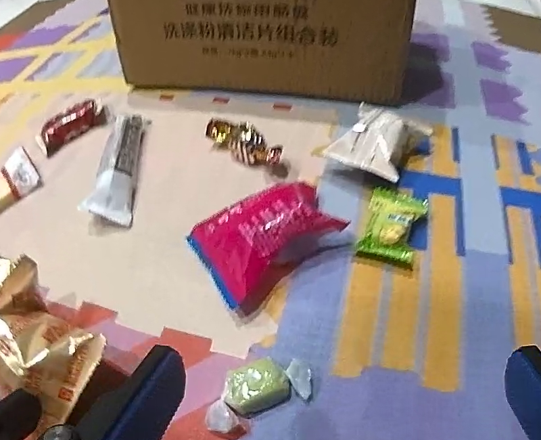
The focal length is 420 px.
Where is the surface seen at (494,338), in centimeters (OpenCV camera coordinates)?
(10.3, 5.6, 17.0)

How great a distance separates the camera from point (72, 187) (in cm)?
26.8

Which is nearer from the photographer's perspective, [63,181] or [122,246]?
[122,246]

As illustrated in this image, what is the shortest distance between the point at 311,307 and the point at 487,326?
8.6 centimetres

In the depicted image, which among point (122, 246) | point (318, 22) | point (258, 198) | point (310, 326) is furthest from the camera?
point (318, 22)

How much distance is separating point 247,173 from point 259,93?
0.095 meters

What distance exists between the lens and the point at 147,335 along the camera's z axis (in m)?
0.191

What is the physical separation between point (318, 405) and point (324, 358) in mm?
22

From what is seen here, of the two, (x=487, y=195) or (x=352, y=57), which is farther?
(x=352, y=57)

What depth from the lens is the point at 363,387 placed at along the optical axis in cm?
16.5

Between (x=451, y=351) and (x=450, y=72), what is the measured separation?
265mm

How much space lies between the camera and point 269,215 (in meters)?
0.194

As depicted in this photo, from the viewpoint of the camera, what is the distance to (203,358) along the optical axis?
18.1 cm

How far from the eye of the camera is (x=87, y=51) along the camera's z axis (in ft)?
1.405

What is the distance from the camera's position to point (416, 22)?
41.6 cm

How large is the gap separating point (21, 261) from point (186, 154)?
0.442 ft

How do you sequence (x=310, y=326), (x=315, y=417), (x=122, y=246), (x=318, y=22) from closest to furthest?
1. (x=315, y=417)
2. (x=310, y=326)
3. (x=122, y=246)
4. (x=318, y=22)

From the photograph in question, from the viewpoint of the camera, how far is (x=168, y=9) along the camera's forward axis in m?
0.277

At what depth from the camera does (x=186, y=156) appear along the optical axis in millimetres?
276

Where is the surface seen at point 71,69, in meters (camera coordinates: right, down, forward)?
(-0.224, -0.161, 0.400)

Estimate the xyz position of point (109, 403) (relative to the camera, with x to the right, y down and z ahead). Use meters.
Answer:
(-0.040, 0.043, 0.088)

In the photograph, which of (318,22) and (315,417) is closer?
(315,417)

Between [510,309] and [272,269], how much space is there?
12.2 cm
